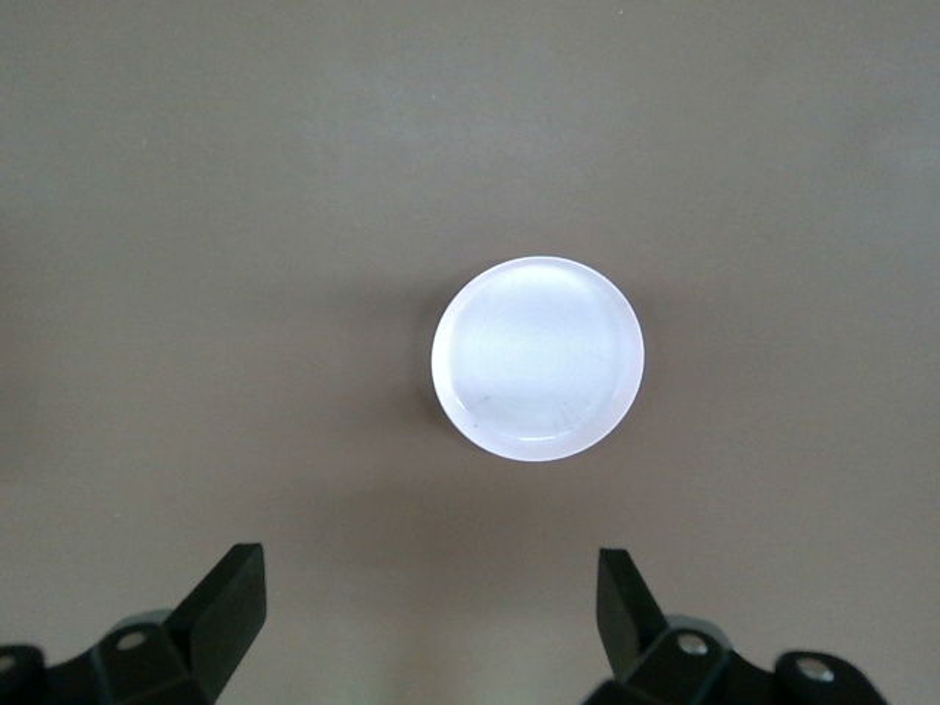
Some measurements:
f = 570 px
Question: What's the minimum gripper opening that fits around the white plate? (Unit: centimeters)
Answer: The white plate measures 18.5 centimeters across.

